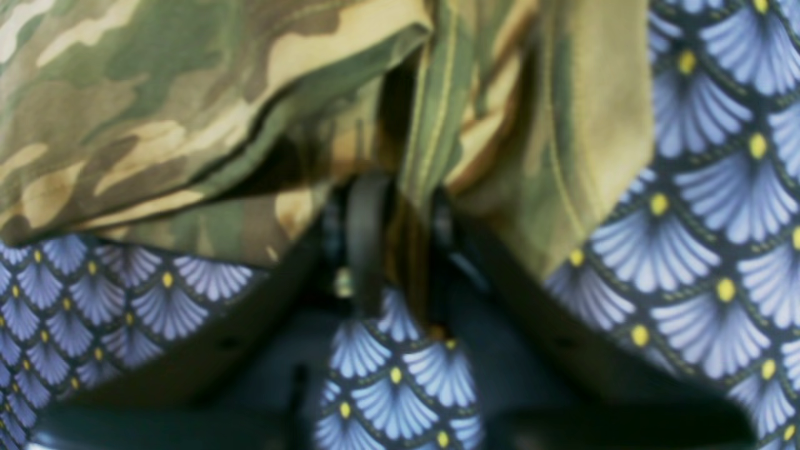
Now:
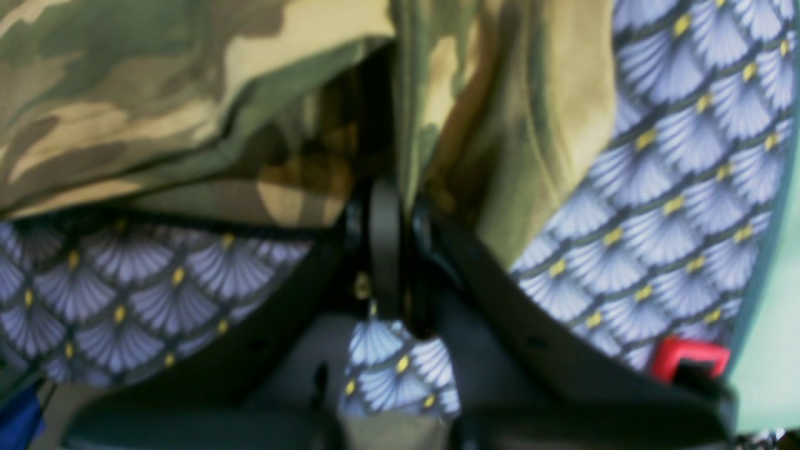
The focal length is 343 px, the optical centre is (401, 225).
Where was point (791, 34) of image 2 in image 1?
out of view
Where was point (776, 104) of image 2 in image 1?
out of view
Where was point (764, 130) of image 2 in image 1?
out of view
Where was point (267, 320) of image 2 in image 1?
on the gripper
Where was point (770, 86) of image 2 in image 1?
out of view
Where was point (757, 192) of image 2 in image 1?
out of view
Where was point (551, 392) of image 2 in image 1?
on the gripper
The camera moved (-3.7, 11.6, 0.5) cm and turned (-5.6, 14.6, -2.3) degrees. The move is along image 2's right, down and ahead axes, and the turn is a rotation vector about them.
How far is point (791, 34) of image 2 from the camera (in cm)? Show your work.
In image 1: out of view, so can't triangulate
Depth: about 12.7 cm
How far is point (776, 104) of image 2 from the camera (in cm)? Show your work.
In image 1: out of view, so can't triangulate
Depth: about 13.4 cm
